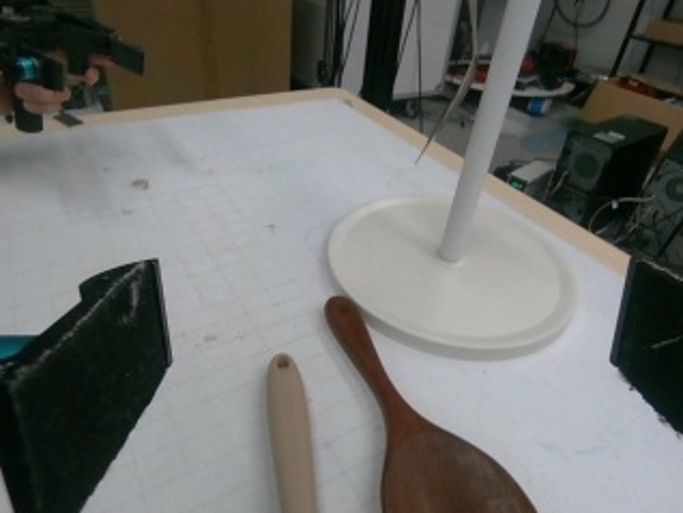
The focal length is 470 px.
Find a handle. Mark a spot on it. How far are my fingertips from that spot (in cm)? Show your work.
Where the fingertips would meet: pixel (377, 283), depth: about 11.2 cm
Handle: pixel (286, 402), depth: about 26.3 cm
Ahead = object depth - fingertip depth = 26.3 - 11.2 = 15.1 cm
Right of the fingertips: about -3.9 cm
Down from the fingertips: about 7.6 cm
Straight-line distance = sqrt(ahead^2 + right^2 + down^2) = sqrt(15.1^2 + (-3.9)^2 + 7.6^2) = 17.3 cm
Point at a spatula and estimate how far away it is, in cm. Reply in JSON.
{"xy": [445, 477], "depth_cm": 23.5}
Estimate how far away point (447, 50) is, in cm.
241.9
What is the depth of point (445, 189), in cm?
51.9
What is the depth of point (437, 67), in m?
2.438
